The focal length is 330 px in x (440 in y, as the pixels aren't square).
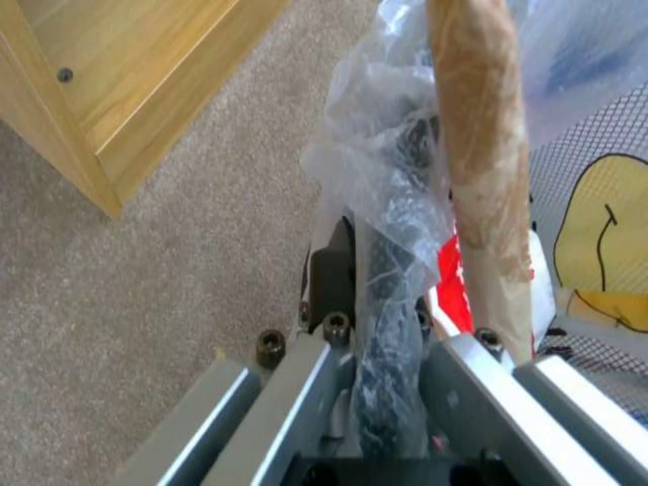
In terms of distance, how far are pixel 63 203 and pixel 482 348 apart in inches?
18.03

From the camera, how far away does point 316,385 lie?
85mm

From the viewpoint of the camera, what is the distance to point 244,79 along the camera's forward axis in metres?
0.494

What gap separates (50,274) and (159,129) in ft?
0.553

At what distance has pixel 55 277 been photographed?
35.9 cm

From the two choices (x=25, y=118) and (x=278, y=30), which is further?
(x=278, y=30)

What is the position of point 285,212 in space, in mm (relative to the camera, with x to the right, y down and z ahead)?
(-52, -34, 454)

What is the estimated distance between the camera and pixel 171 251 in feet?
1.310

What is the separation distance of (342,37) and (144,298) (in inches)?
18.97

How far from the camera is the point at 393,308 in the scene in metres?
0.100

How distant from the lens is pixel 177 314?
1.255ft

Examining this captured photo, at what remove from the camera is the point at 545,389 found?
0.260 feet

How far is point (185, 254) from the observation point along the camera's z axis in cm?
40.3

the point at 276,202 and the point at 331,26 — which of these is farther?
the point at 331,26

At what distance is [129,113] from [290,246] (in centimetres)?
21.5

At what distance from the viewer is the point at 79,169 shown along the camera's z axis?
32.5 centimetres

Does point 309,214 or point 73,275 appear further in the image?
point 309,214

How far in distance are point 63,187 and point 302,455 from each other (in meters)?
0.441

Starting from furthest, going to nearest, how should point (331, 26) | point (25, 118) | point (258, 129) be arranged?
1. point (331, 26)
2. point (258, 129)
3. point (25, 118)

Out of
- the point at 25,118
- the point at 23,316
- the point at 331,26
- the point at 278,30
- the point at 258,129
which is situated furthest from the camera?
the point at 331,26

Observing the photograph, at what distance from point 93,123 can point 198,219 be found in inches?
5.30

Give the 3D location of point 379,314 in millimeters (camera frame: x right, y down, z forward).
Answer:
(17, 16, 100)

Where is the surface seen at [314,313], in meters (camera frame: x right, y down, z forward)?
(-0.003, 0.017, 0.109)
